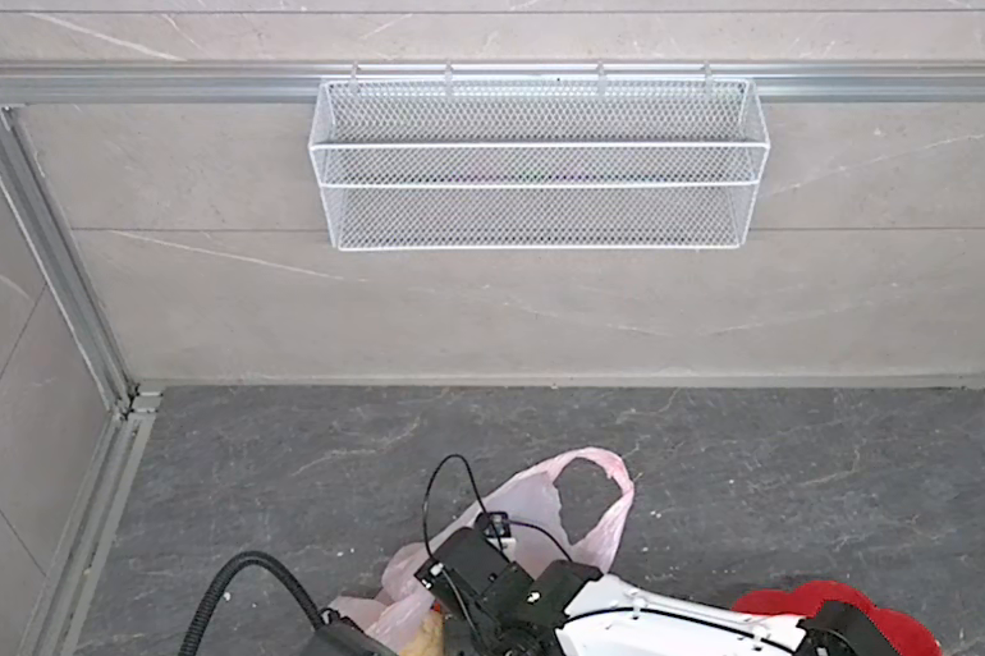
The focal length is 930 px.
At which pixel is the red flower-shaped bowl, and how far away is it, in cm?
(917, 645), 95.1 cm
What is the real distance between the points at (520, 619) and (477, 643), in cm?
15.1
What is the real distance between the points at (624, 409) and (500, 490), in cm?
40.9
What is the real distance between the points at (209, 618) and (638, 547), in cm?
58.4
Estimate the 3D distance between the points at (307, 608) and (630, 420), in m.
0.604
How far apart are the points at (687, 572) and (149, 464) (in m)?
0.670
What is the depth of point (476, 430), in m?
1.189
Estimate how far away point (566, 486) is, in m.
1.128
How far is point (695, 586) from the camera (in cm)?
104.1
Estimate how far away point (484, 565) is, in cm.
75.1
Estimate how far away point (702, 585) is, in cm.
104.1
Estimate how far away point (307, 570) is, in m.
1.053
